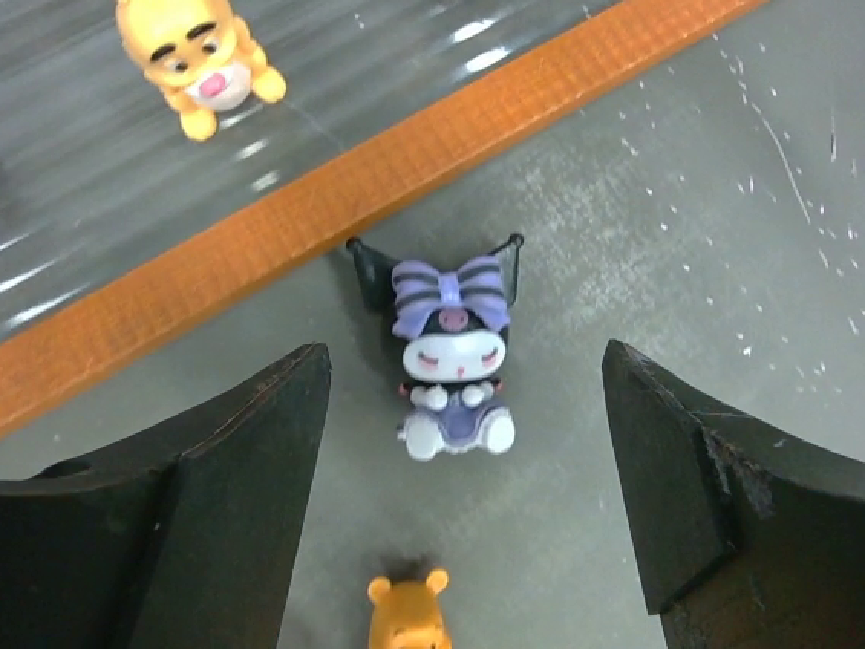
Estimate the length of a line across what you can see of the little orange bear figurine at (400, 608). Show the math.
Real size ≈ 2.0 cm
Opposite edges: (372, 608), (441, 608)
Size in pixels = 441 - 372 = 69 px
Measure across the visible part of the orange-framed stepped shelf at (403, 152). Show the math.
Real size ≈ 2.0 cm
Opposite edges: (390, 129), (426, 193)
Size in pixels = √((426 - 390)² + (193 - 129)²) = 73 px
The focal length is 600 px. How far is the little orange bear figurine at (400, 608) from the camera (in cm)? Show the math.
Distance from the camera = focal length × real size / size in pixels = 600 × 2.0 / 69 = 17.4 cm
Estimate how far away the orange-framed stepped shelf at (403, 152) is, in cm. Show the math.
Distance from the camera = focal length × real size / size in pixels = 600 × 2.0 / 73 = 16.4 cm
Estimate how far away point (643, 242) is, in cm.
19.9
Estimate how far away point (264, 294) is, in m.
0.18
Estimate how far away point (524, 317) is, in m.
0.19
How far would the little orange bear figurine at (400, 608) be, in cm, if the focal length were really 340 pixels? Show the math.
Distance from the camera = focal length × real size / size in pixels = 340 × 2.0 / 69 = 9.9 cm
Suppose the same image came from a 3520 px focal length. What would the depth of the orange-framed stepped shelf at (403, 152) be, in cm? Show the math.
Distance from the camera = focal length × real size / size in pixels = 3520 × 2.0 / 73 = 96.4 cm
